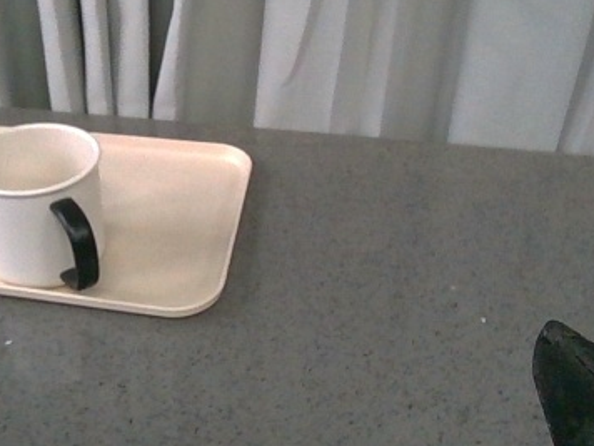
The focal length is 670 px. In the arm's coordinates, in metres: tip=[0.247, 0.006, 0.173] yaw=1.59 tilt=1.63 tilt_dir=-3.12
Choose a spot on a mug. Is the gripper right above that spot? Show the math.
Mug: at (55, 166)
Spot straight below the gripper: below the image
Error right in the image ≈ -0.126 m
Error up in the image ≈ 0.377 m
Image right, in the arm's axes = (cos(yaw), sin(yaw)) = (cos(1.59), sin(1.59)) = (-0.019, 1.000)
Image up, in the arm's axes = (-sin(yaw), cos(yaw)) = (-1.000, -0.019)
Move = error right × image right + error up × image up = -0.126 × (-0.019, 1.000) + 0.377 × (-1.000, -0.019) = (-0.375, -0.133) m
Target = tip + move = (0.247, 0.006) + (-0.375, -0.133) = (-0.128, -0.127) m
Length of the move = √((-0.375)² + (-0.133)²) = 0.398 m
Lined up (within 0.02 m)? 0.398 ≥ 0.02, so no
